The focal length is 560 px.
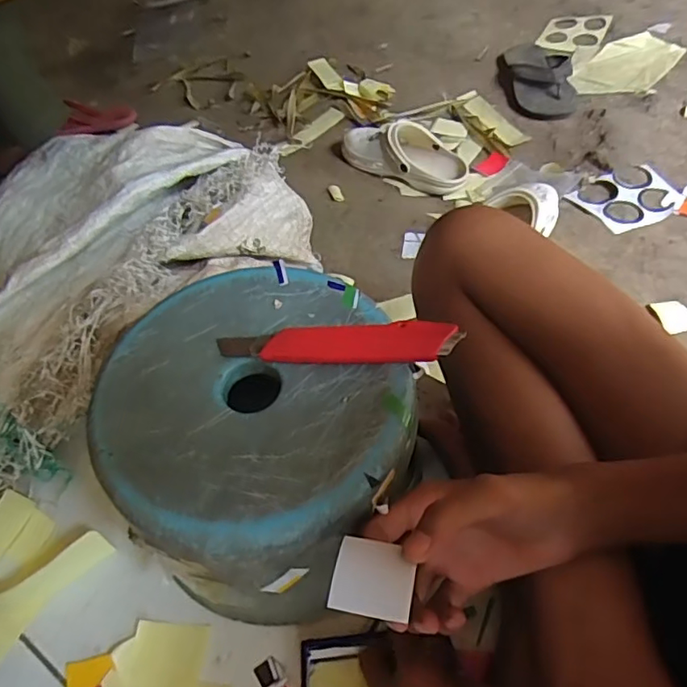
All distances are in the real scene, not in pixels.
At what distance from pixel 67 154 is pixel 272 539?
54.2 centimetres

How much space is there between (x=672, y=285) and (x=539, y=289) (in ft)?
1.322

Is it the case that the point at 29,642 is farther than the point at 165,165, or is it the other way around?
the point at 165,165

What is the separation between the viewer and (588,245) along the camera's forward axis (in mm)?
795

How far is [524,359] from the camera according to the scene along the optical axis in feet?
1.459

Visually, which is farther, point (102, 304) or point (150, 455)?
point (102, 304)

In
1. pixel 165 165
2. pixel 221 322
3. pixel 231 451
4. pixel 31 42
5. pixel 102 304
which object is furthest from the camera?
pixel 31 42

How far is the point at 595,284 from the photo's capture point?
448 mm

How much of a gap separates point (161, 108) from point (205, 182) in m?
0.776

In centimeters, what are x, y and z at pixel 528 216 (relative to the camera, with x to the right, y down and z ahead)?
(26.2, -18.0, 78.8)

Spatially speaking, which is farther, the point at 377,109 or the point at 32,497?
the point at 377,109

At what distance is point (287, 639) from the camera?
43.6 cm

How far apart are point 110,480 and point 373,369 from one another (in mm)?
186

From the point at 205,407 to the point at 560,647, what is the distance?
27.1cm

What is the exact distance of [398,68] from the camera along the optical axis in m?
1.185

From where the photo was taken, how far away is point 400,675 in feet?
1.169

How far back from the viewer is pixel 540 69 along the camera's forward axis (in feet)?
3.570

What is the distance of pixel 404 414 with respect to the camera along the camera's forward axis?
36.5 centimetres

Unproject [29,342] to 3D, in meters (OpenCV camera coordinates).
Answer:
(-0.298, -0.001, 0.527)

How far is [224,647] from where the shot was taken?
0.437 metres

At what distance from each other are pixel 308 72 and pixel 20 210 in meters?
0.789

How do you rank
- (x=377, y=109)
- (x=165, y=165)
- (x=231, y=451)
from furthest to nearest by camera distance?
(x=377, y=109)
(x=165, y=165)
(x=231, y=451)

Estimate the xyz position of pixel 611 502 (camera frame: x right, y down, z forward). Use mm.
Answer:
(162, 96, 336)
